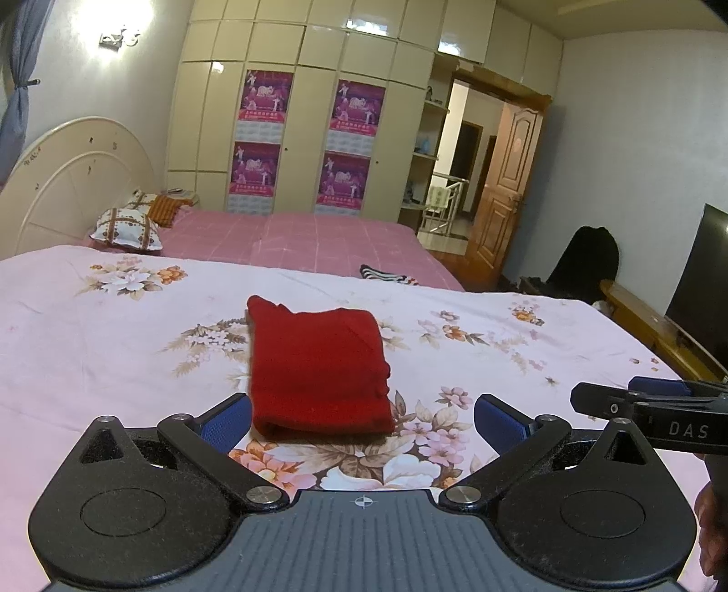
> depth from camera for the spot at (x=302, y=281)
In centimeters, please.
Approximately 73 cm.
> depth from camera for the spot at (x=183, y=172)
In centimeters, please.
Approximately 234 cm.
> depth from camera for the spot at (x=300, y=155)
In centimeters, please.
Approximately 248 cm.
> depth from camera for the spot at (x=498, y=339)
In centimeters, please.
Approximately 67 cm.
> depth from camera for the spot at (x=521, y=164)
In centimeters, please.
Approximately 275 cm.
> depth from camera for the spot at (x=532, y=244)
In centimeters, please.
Approximately 293 cm.
